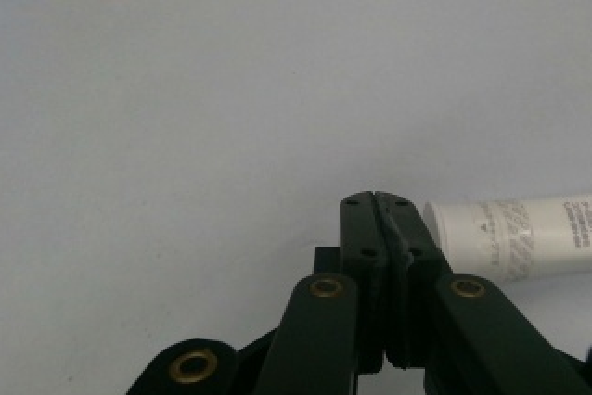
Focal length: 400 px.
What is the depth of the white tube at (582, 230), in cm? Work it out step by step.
Actual size ≈ 2.0 cm
Endpoints: (580, 196), (585, 268)
Apparent size = √((585 - 580)² + (268 - 196)²) = 72 px
Distance = focal length × actual size / apparent size = 400 × 2.0 / 72 = 11.1 cm
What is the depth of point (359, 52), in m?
0.164
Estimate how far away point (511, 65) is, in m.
0.155
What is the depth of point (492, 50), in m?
0.158
